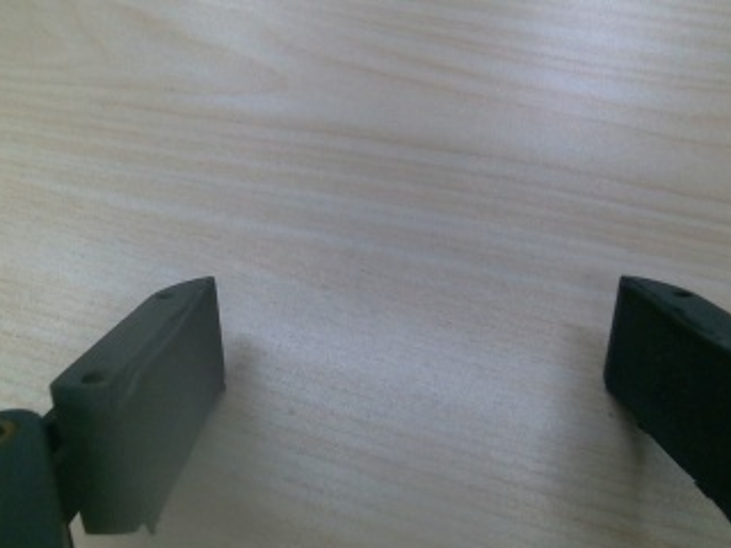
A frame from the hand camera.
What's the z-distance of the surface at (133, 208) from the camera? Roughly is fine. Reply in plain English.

Its depth is about 13 cm.

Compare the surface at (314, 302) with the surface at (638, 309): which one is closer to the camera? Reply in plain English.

The surface at (638, 309) is closer to the camera.

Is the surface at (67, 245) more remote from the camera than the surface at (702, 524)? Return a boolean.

True

